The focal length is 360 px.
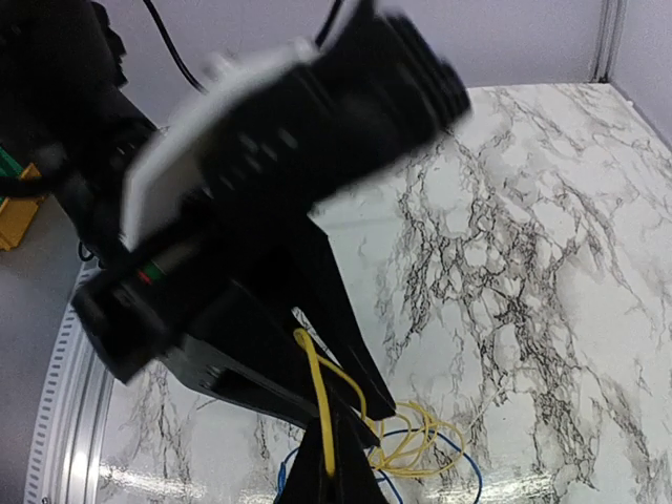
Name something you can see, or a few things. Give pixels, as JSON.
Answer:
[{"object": "yellow strand", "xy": [319, 399]}]

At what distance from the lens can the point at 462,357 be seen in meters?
0.262

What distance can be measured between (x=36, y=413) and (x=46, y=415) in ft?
0.083

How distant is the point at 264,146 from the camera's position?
0.059 m

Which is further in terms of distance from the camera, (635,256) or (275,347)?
(635,256)

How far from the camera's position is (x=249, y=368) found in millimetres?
100

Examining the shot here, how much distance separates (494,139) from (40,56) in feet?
1.452

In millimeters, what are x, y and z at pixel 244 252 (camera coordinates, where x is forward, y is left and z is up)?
(114, 27, -1)

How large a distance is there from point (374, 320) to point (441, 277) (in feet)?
0.232

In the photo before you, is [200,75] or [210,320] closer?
[210,320]

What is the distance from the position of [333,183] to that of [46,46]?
9.0 centimetres

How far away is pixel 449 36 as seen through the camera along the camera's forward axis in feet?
1.539

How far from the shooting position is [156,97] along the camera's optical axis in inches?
22.04

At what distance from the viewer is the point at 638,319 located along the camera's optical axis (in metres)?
0.233

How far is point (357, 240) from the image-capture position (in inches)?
13.85

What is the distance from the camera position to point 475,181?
365 mm

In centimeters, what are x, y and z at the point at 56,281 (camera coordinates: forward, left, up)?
(42.9, 39.9, -4.8)

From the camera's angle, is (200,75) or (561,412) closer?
(561,412)
